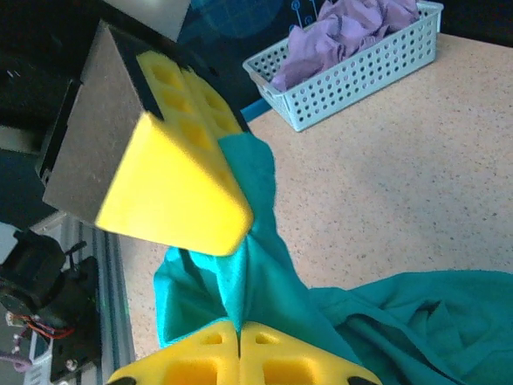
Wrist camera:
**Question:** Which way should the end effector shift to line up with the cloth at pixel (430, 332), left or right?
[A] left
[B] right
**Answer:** [B]

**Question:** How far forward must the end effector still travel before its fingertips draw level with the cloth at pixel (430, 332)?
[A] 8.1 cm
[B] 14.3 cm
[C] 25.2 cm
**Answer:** [B]

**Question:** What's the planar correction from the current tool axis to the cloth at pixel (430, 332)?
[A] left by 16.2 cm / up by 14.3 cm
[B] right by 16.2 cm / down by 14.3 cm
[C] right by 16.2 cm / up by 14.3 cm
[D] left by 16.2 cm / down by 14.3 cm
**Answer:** [B]

